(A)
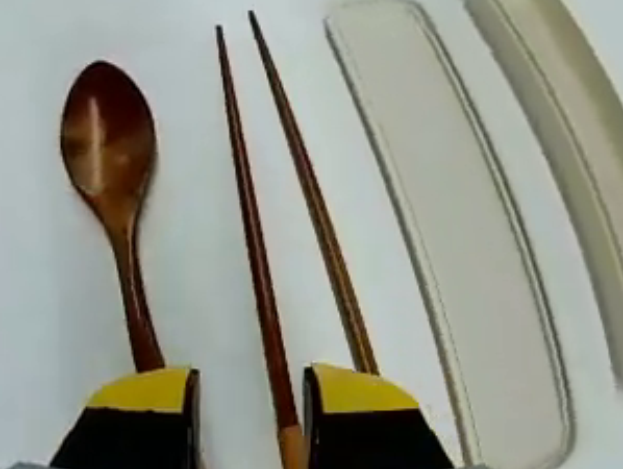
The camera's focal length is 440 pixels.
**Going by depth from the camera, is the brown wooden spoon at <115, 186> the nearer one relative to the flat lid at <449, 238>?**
Yep

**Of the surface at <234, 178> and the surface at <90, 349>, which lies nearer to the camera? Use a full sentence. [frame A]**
In the depth comparison of the surface at <234, 178> and the surface at <90, 349>, the closer one is the surface at <90, 349>.

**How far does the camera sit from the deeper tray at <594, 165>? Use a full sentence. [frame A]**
The estimated depth of the deeper tray at <594, 165> from the camera is 19.6 centimeters.

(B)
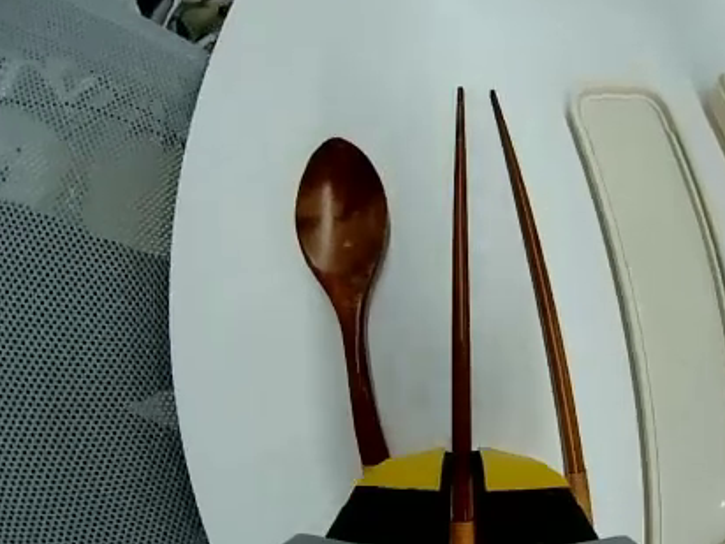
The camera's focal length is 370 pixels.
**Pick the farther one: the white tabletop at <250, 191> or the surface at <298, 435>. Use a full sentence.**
When the white tabletop at <250, 191> and the surface at <298, 435> are compared by camera distance, the farther is the white tabletop at <250, 191>.

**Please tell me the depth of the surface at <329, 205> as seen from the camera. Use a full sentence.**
In camera coordinates, the surface at <329, 205> has a depth of 14.8 centimeters.

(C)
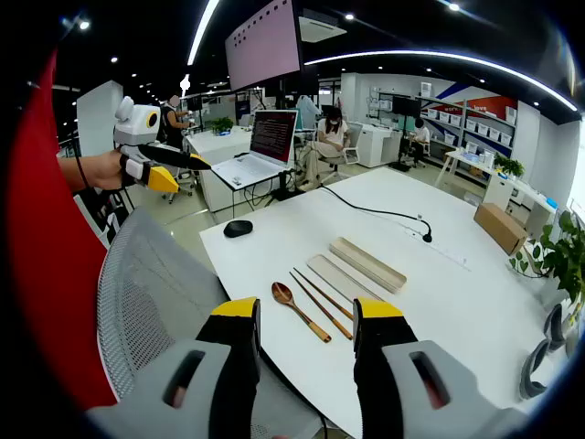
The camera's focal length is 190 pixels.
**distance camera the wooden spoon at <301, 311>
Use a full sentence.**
The camera sees the wooden spoon at <301, 311> at a depth of 35.4 centimeters.

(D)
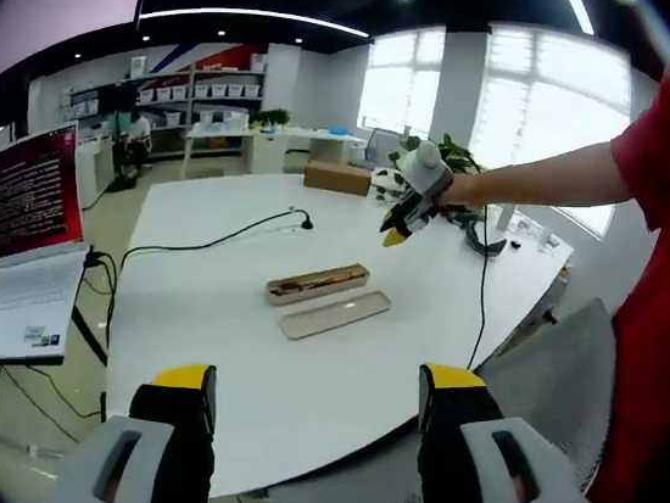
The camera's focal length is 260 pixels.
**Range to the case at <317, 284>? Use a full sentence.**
The distance between the camera and the case at <317, 284> comes out to 53.8 centimeters.

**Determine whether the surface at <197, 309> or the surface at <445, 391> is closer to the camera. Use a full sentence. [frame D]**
Of the surface at <197, 309> and the surface at <445, 391>, nearest the camera position is the surface at <445, 391>.

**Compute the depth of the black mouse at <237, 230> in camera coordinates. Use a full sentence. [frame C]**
From the look of it, the black mouse at <237, 230> is 52.8 centimeters from the camera.

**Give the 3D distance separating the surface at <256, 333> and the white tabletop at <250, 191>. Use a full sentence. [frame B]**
The segment joining the surface at <256, 333> and the white tabletop at <250, 191> has a length of 7.2 centimeters.

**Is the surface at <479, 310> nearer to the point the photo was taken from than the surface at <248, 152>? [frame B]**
Yep

